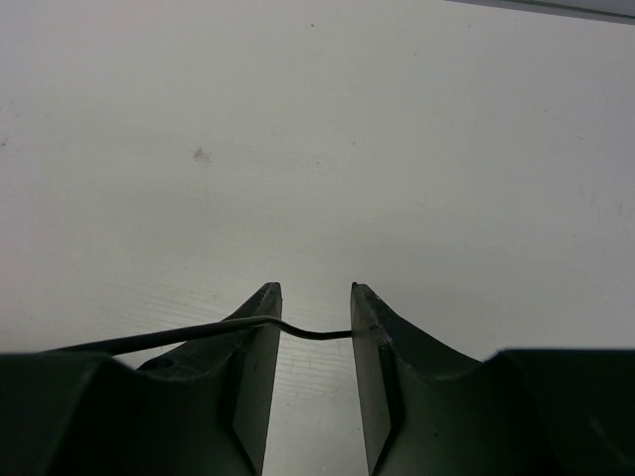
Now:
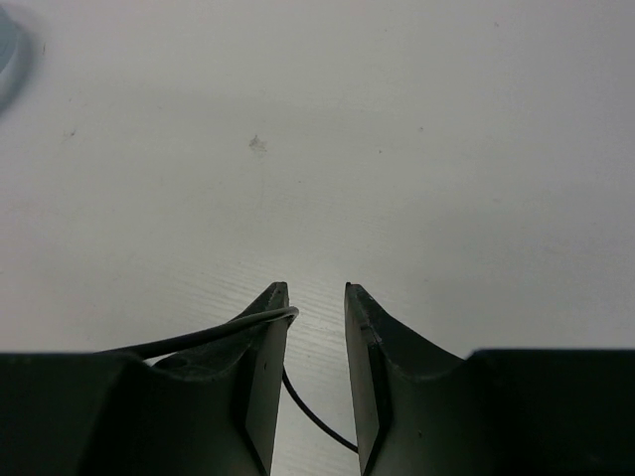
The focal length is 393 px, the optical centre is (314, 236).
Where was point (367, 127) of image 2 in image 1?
[305, 141]
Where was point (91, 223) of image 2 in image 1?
[27, 234]
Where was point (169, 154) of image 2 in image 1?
[111, 165]
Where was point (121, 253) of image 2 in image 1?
[61, 264]
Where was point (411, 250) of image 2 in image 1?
[349, 251]
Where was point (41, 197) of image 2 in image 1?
out of view
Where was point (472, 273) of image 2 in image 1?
[402, 270]
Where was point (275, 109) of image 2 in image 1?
[218, 124]
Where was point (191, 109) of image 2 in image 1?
[133, 122]
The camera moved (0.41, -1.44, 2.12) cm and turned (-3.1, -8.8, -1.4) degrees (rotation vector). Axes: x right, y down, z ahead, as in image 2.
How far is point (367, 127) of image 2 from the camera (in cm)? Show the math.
Same point in image 1: (305, 141)
Lens distortion: small
With the camera's turn undone = (305, 141) rotated by (3.1, 8.8, 1.4) degrees = (369, 118)
Parallax in y = 118 - 127 = -9 px, too small to triangulate
Estimated depth ≈ 33.5 cm
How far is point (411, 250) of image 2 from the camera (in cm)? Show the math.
Same point in image 1: (349, 251)
Lens distortion: small
With the camera's turn undone = (349, 251) rotated by (3.1, 8.8, 1.4) degrees = (411, 231)
Parallax in y = 231 - 250 = -19 px
Pixels from centre = 231 - 236 = -5 px
Depth = (focal length * move down - pixels from centre * move ahead) / parallax = (393 * (-1.44) - (-5) * 2.12) / (-19) = (-565.92 - (-10.6)) / (-19) = -555.32 / (-19) = 29.2 cm
